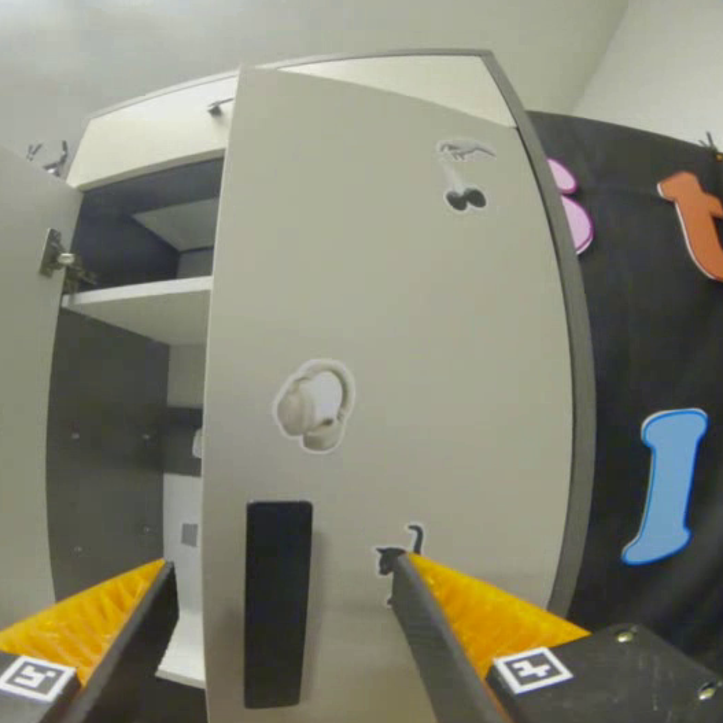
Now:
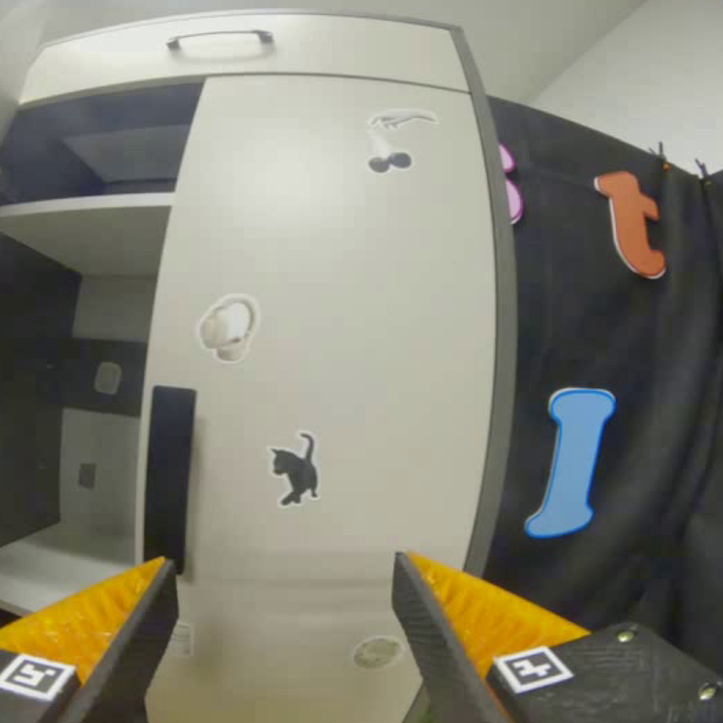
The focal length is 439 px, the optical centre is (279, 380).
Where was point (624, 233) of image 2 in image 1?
[695, 238]
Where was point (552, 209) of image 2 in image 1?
[620, 224]
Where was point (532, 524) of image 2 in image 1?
[629, 552]
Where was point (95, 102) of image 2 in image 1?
[153, 180]
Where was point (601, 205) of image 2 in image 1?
[668, 211]
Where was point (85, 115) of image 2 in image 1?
[147, 193]
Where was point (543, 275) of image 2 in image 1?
[623, 296]
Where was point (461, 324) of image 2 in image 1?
[545, 384]
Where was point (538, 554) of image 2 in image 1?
[637, 582]
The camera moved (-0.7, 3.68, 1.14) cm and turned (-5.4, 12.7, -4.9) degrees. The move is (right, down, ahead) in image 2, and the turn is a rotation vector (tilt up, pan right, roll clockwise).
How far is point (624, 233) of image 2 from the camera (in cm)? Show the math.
In image 1: (695, 238)
Lens distortion: too large to triangulate
Depth ≈ 62.8 cm
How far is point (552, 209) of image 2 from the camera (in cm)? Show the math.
In image 1: (620, 224)
Lens distortion: too large to triangulate
Depth ≈ 65.3 cm
